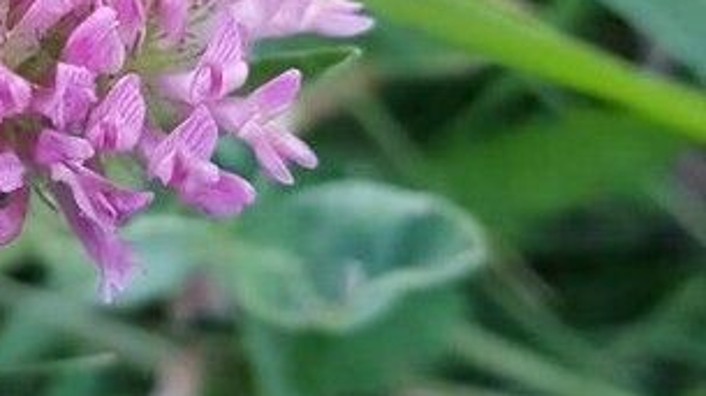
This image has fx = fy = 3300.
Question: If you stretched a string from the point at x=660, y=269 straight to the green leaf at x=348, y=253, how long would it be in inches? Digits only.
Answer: 1.4

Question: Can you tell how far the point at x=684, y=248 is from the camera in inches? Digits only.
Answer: 8.3

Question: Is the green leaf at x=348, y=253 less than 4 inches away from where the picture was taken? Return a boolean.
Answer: false

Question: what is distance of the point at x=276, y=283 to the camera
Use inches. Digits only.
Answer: 7.4

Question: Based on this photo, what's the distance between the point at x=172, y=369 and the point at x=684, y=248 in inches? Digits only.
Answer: 1.5

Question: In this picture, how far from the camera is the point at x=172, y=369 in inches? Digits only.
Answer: 7.8

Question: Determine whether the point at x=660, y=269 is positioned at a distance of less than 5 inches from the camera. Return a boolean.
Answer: false

